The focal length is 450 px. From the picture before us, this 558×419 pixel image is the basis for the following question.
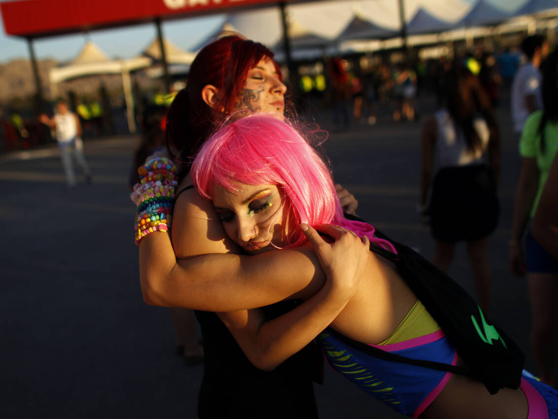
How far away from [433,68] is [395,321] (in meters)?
24.9

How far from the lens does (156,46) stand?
24589 mm

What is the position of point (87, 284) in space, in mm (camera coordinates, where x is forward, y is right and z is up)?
(4749, -1996, -779)

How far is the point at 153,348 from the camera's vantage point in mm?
3493

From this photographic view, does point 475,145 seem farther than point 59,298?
No

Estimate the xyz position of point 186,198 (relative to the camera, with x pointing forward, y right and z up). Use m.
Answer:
(1.27, -0.26, 0.03)

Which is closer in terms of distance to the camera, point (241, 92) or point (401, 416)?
point (241, 92)

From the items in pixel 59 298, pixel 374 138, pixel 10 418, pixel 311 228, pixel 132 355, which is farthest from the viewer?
pixel 374 138

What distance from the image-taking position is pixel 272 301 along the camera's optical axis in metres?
1.13

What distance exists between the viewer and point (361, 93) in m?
15.5

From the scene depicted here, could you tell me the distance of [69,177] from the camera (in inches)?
395

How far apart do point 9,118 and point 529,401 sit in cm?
2922

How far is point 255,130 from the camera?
119 cm

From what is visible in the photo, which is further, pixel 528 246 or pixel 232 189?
pixel 528 246

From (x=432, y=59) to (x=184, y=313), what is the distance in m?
29.9

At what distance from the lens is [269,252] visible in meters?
1.14

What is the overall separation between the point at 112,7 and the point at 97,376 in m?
16.2

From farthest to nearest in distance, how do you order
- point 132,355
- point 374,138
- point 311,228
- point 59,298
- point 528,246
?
point 374,138 → point 59,298 → point 132,355 → point 528,246 → point 311,228

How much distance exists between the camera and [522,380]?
4.40 ft

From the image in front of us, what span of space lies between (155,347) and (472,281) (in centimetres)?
264

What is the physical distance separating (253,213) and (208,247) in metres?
0.15

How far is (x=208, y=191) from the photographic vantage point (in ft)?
4.06

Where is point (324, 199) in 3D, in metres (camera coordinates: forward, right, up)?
(1.22, 0.12, 0.03)
